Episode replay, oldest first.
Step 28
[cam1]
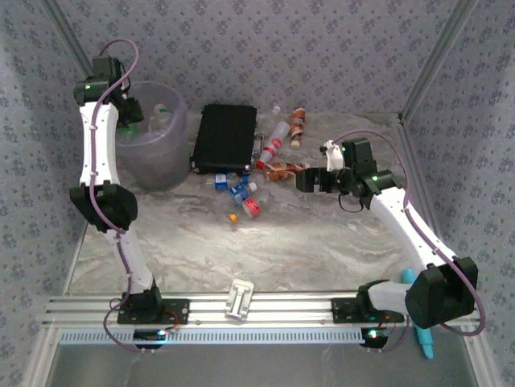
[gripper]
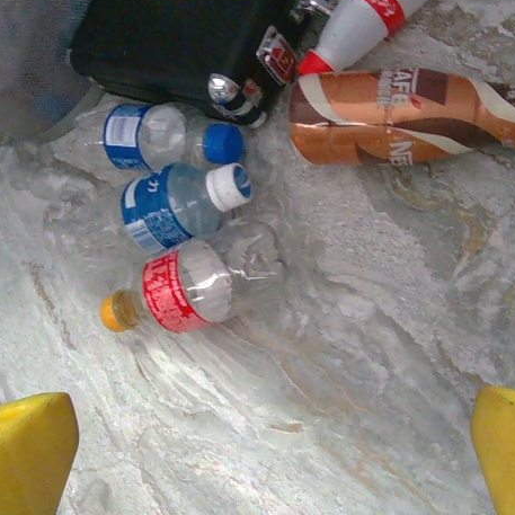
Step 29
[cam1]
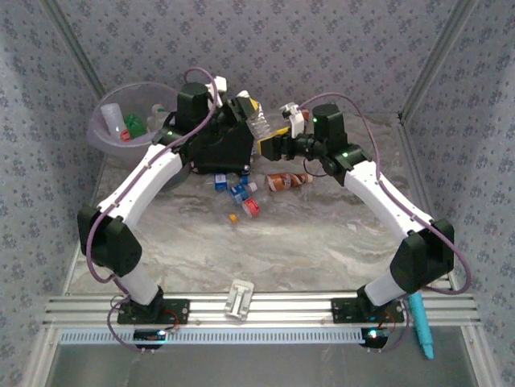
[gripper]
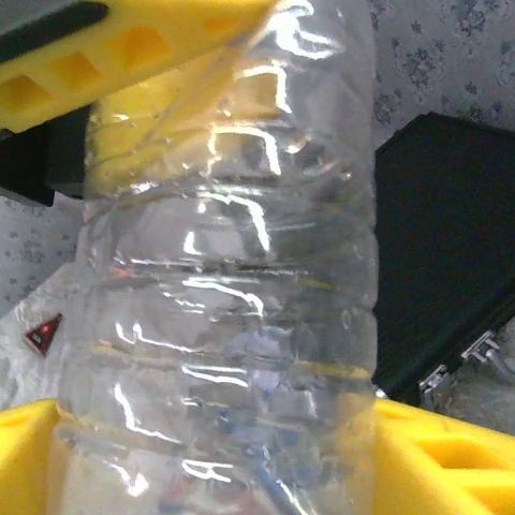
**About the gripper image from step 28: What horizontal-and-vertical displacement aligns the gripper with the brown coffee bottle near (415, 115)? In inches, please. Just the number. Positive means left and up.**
-3.2, 1.3

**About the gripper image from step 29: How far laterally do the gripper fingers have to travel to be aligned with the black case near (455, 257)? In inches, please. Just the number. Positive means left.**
-8.4

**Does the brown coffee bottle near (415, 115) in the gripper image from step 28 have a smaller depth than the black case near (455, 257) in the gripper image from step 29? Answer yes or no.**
yes

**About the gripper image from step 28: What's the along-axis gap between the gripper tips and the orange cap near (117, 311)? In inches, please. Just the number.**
8.2

